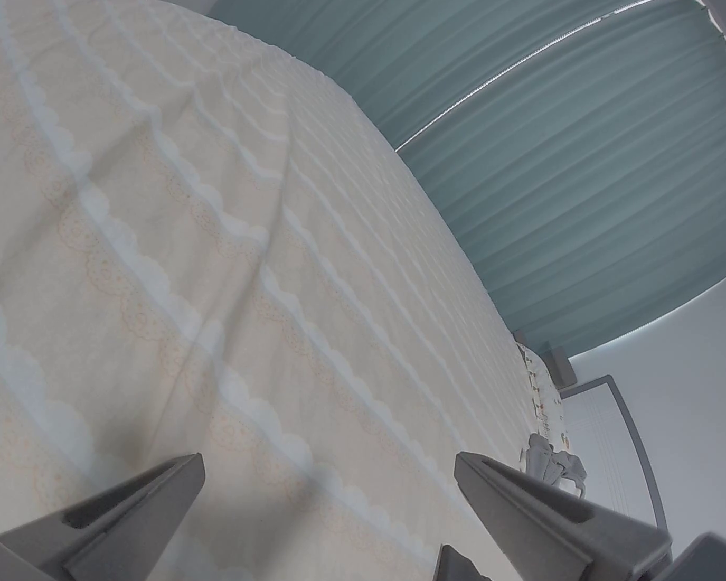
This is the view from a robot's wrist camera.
Operator: What is the direct line distance between the point at (294, 228) and the point at (519, 330), in inches? No need to be exact.
Robot: About 73 inches.
Operator: Distance from camera to the point at (519, 330) minus distance to the point at (267, 367): what is it, in inches? No need to be exact.
Robot: About 61 inches.
Operator: Compute the depth of the point at (294, 228) in camera coordinates. [inches] No need to be exact.
Robot: About 9 inches.
